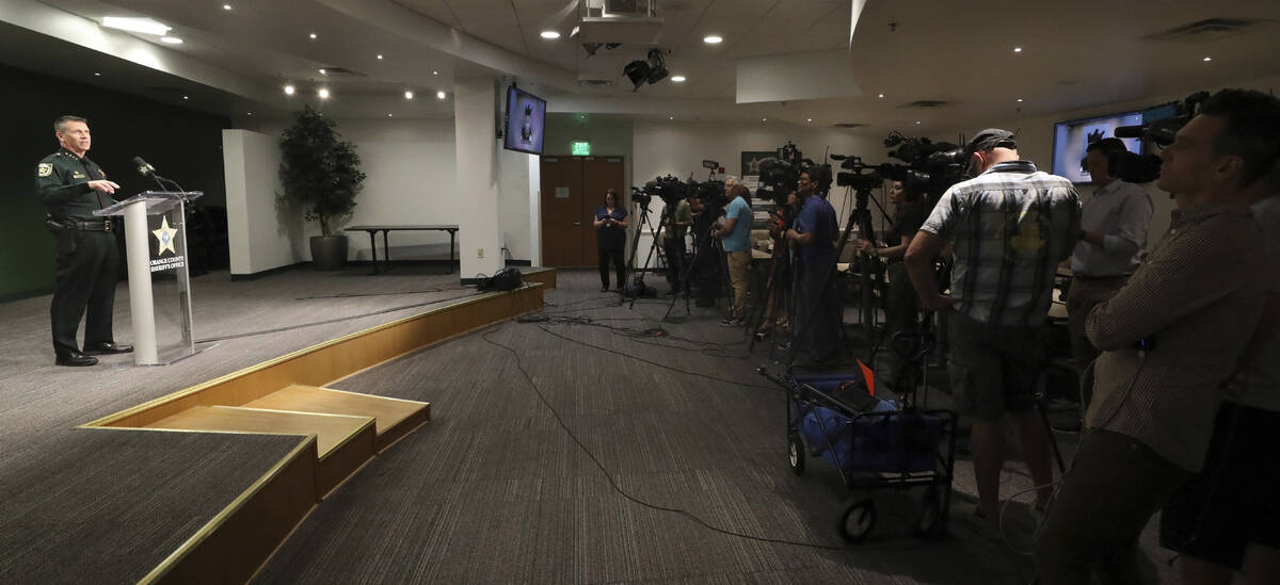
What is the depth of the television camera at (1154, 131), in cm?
201.8
